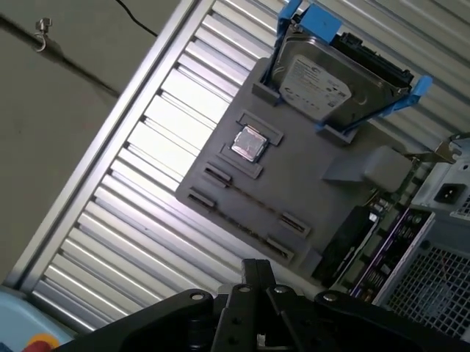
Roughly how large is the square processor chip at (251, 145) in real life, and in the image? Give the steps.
Actual span ≈ 3.5 cm
Opposite edges: (237, 135), (261, 152)
Span in the image = √((261 − 237)² + (152 − 135)²) = 29 px
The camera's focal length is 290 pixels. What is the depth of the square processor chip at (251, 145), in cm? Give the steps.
Distance = focal length × actual span ÷ span in the image = 290 × 3.5 ÷ 29 = 35.0 cm
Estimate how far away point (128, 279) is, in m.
0.364
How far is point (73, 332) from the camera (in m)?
0.351
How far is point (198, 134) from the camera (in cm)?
36.1
